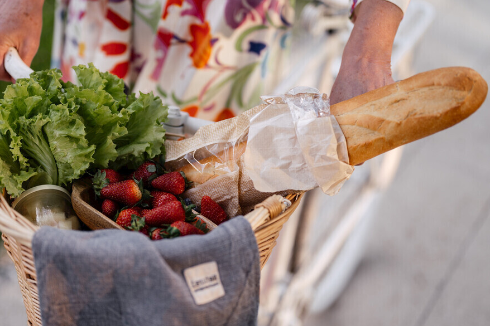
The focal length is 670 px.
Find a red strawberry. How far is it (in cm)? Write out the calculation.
Location: (123, 192)
Endpoints: (100, 191), (142, 193)
Size in pixels = √((142 - 100)² + (193 - 191)²) = 42 px
Real size ≈ 4.1 cm
Distance = focal length · real size / size in pixels = 670 · 4.1 / 42 = 65.4 cm
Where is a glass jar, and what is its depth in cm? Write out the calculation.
Location: (47, 207)
Endpoints: (18, 196), (78, 219)
Size in pixels = √((78 - 18)² + (219 - 196)²) = 64 px
Real size ≈ 6.3 cm
Distance = focal length · real size / size in pixels = 670 · 6.3 / 64 = 66.0 cm
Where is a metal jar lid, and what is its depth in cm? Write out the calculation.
Location: (39, 189)
Endpoints: (12, 202), (65, 189)
Size in pixels = √((65 - 12)² + (202 - 189)²) = 55 px
Real size ≈ 5.2 cm
Distance = focal length · real size / size in pixels = 670 · 5.2 / 55 = 63.3 cm
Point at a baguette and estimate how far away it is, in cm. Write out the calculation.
Location: (385, 117)
Endpoints: (186, 175), (485, 86)
Size in pixels = √((485 - 186)² + (175 - 86)²) = 312 px
Real size ≈ 28.4 cm
Distance = focal length · real size / size in pixels = 670 · 28.4 / 312 = 61.0 cm
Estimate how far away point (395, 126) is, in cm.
60.8
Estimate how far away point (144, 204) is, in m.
0.674
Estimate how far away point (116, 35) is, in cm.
88.2
